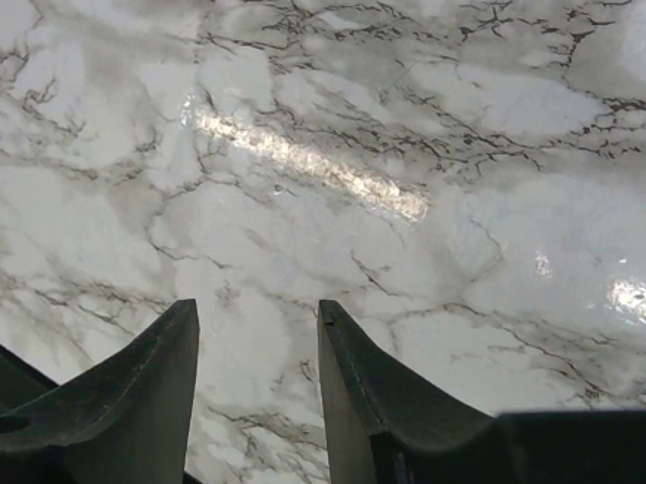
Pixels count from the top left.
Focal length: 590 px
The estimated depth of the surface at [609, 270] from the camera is 24.5 centimetres.
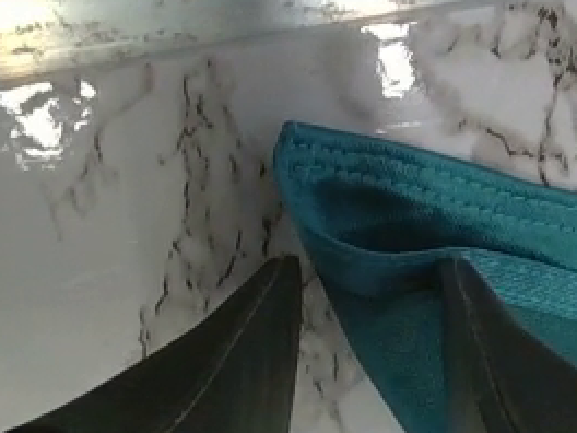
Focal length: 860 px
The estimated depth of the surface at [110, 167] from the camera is 14.9 centimetres.
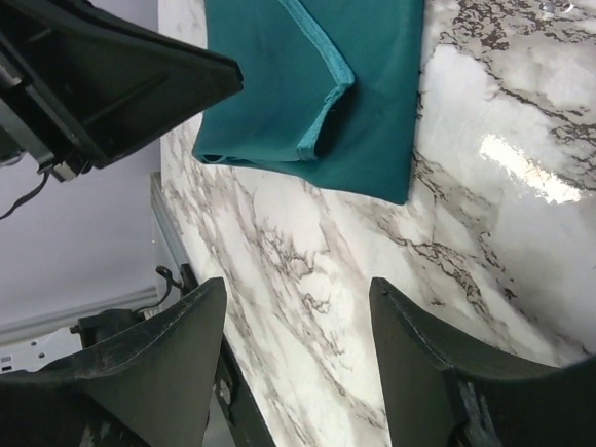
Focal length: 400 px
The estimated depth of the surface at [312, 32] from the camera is 21.4 centimetres.
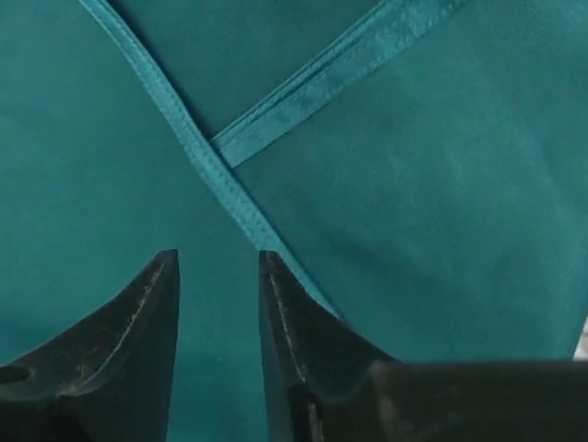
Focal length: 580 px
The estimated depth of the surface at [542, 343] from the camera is 16.9 centimetres.
